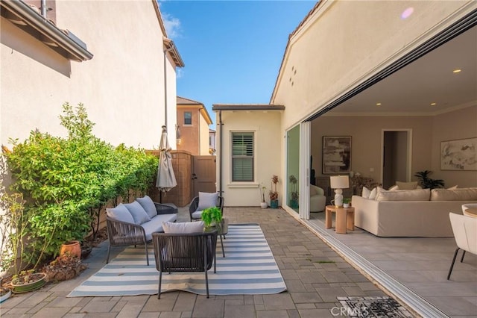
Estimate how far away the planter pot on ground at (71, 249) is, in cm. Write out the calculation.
Edge pixels: (59, 249), (81, 249)
Real span ≈ 31.8 cm
Span in pixels = 81 - 59 = 22 px
Focal length ≈ 220 px
Depth = focal length · real span / span in pixels = 220 · 31.8 / 22 = 318.0 cm
